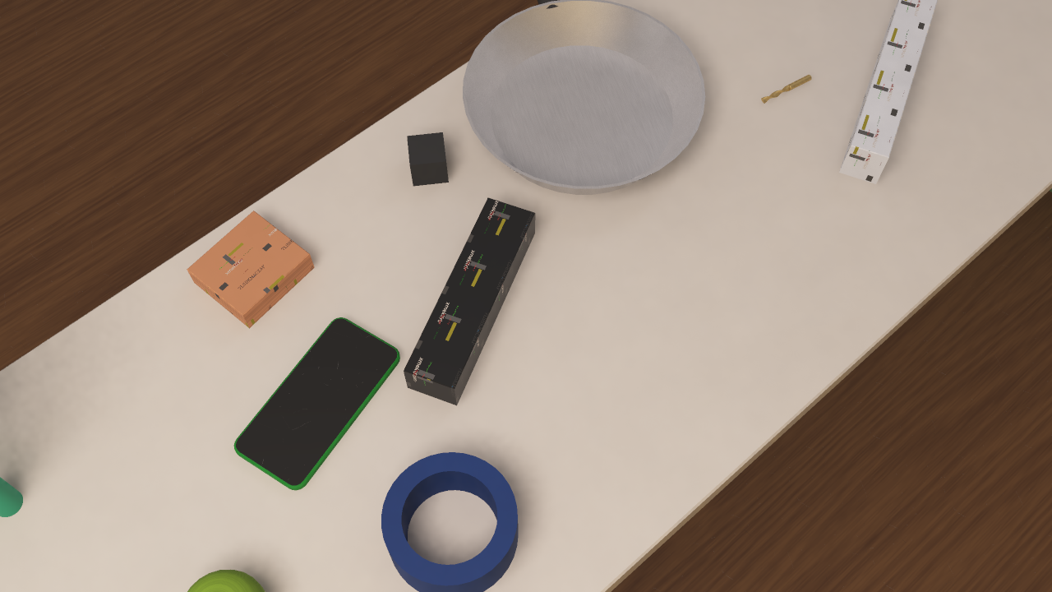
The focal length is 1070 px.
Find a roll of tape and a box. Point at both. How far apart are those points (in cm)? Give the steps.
Roll of tape: at (436, 482), depth ≈ 88.1 cm
Box: at (888, 90), depth ≈ 105.6 cm
Offset in the image plane ≈ 55.9 cm
Depth offset = 105.6 - 88.1 = 17.5 cm
Distance = √(offset in the image plane² + depth offset²) = √(55.9² + 17.5²) = 58.6 cm
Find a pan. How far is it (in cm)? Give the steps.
Pixel: (583, 94)
Opposite edges: (463, 97), (704, 97)
Size in the image = 704 - 463 = 241 px
Real size ≈ 23.9 cm
Distance from the camera = focal length · real size / size in the image = 1070 · 23.9 / 241 = 106.1 cm
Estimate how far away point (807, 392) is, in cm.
94.9
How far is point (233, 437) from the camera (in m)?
0.930
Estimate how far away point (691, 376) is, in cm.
95.7
